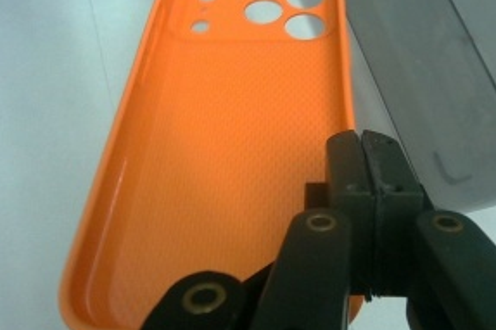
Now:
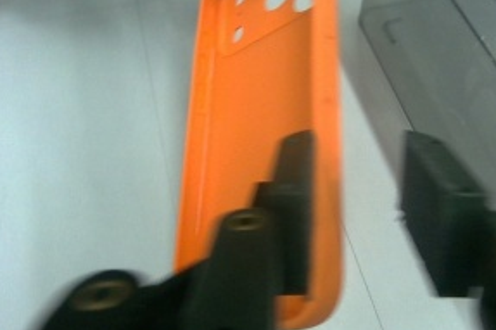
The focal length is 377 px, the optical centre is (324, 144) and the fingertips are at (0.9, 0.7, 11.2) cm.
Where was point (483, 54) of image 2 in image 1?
[444, 0]
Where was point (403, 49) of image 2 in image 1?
out of view
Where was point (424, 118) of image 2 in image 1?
[384, 63]
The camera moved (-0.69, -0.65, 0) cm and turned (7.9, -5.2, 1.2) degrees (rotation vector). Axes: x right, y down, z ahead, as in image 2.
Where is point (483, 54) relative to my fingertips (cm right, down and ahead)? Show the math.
In image 1: (444, 0)
Lens distortion: small
Corrected for the turn = (444, 0) rotated by (-7.9, 5.2, -1.2) degrees = (474, 51)
Disparity in x = 474 - 483 = -9 px, too small to triangulate
Depth ≈ 16.6 cm
Right of the camera = (x - centre x) * depth / focal length = (483 - 324) * 16.6 / 377 = 7.0 cm
Down from the camera = (y - centre y) * depth / focal length = (54 - 144) * 16.6 / 377 = -4.0 cm
From the fingertips = (right, down, depth) - fingertips = (7.0, -4.0, 16.6) - (0.9, 0.7, 11.2) = (6.1, -4.7, 5.4) cm
Would closing now pinch that exact spot? no
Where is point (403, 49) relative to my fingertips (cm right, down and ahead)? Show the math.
In image 1: out of view, so can't triangulate
Depth ≈ 23.8 cm
Right of the camera = (x - centre x) * depth / focal length = (403 - 324) * 23.8 / 377 = 5.0 cm
Down from the camera = (y - centre y) * depth / focal length = (49 - 144) * 23.8 / 377 = -6.0 cm
From the fingertips = (right, down, depth) - fingertips = (5.0, -6.0, 23.8) - (0.9, 0.7, 11.2) = (4.1, -6.7, 12.6) cm
Would closing now pinch that exact spot? no
